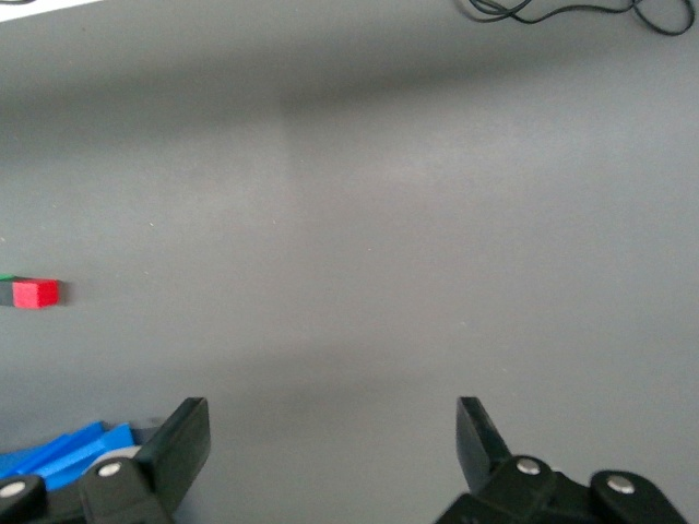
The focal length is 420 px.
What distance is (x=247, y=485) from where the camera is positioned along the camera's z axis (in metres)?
0.632

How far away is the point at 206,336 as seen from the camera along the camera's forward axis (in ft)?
2.010

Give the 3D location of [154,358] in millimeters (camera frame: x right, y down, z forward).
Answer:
(-293, 141, 623)

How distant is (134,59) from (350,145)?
325 mm

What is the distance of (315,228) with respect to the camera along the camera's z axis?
583 mm

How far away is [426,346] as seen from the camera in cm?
58.9

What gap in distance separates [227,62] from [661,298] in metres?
0.666

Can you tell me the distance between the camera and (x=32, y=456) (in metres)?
0.575

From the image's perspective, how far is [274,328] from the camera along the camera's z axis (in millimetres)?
602

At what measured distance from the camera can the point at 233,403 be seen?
2.032 feet

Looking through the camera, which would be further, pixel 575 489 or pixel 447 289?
pixel 447 289

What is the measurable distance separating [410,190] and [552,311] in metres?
0.254

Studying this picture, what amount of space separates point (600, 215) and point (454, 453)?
384 millimetres

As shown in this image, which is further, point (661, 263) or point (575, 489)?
point (661, 263)

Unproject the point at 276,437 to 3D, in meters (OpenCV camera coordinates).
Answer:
(-0.111, 0.255, 0.619)

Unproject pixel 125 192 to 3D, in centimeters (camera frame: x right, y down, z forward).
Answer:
(-32.6, -10.2, 60.2)

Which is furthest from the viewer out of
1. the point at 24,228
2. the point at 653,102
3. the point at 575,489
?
the point at 24,228

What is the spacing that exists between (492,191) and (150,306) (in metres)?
0.510

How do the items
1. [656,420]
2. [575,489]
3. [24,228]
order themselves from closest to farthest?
[575,489], [656,420], [24,228]

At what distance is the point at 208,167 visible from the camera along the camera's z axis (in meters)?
0.588

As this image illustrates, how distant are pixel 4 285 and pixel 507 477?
73.3 cm

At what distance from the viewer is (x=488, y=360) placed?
584 millimetres
